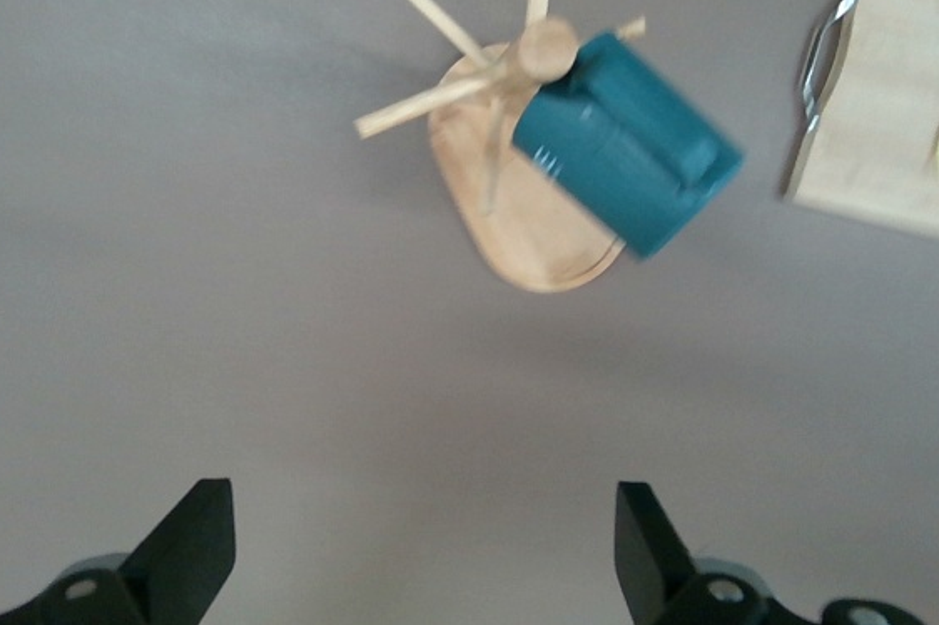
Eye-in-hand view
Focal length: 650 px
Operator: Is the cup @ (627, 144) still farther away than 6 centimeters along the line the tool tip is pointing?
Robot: Yes.
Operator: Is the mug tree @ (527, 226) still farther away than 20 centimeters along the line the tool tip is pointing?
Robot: Yes.
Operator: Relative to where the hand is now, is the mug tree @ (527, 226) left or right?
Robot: Relative to my fingers, the mug tree @ (527, 226) is on my right.
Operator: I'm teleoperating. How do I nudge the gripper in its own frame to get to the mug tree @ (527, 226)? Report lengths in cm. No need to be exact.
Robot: In the end effector's own frame, reaching the mug tree @ (527, 226) takes a move of 6 centimeters to the right, 7 centimeters up and 41 centimeters forward.
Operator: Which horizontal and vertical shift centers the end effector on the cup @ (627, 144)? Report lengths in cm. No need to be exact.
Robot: The alignment correction needed for the cup @ (627, 144) in the tool frame is 9 centimeters to the right and 11 centimeters up.
